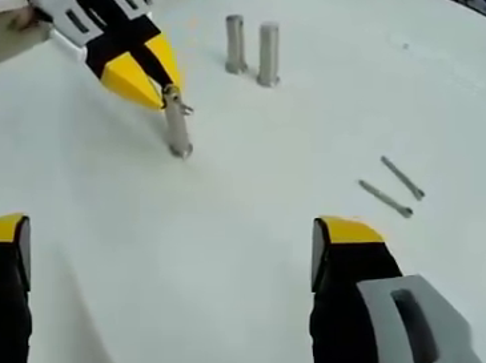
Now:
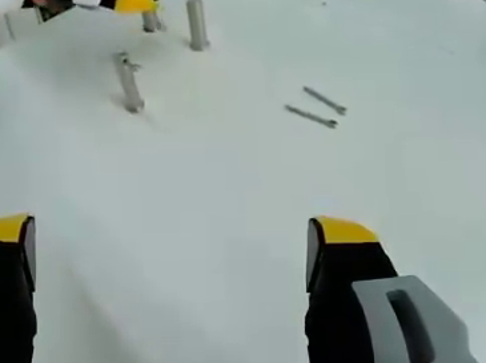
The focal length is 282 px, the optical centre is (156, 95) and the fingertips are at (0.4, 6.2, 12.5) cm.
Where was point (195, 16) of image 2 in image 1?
[268, 45]
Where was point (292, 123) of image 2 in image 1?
[364, 202]
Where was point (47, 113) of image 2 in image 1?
[78, 135]
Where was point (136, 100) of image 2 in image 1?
[183, 143]
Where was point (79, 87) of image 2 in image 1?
[120, 109]
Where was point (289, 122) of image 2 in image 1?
[361, 200]
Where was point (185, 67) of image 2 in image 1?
[249, 104]
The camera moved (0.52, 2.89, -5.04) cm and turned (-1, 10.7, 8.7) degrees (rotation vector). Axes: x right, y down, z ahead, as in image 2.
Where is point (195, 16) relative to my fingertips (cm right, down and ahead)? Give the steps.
In image 1: (268, 45)
Lens distortion: small
With the camera's turn undone = (268, 45) rotated by (1, -10.7, -8.7) degrees = (202, 31)
Disparity in y = 31 - 16 = 15 px
Pixels from centre = 31 - 95 = -64 px
Depth = (focal length * move down - pixels from centre * move ahead) / disparity = (282 * 2.89 - (-64) * (-5.04)) / 15 = (814.98 - 322.56) / 15 = 492.42 / 15 = 32.8 cm
Right of the camera ~ 4.6 cm
Down from the camera ~ -9.5 cm
Offset = (right, down, depth) - fingertips = (4.6, -9.5, 32.8) - (0.4, 6.2, 12.5) = (4.2, -15.7, 20.3) cm
Is that point where the fingertips would close? no
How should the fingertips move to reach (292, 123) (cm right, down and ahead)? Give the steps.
In image 1: (364, 202)
Lens distortion: too large to triangulate
Depth by eye ~ 22.7 cm
Right of the camera ~ 11.9 cm
Down from the camera ~ 2.4 cm
Offset = (right, down, depth) - fingertips = (11.9, 2.4, 22.7) - (0.4, 6.2, 12.5) = (11.5, -3.8, 10.2) cm
Is that point where the fingertips would close? no
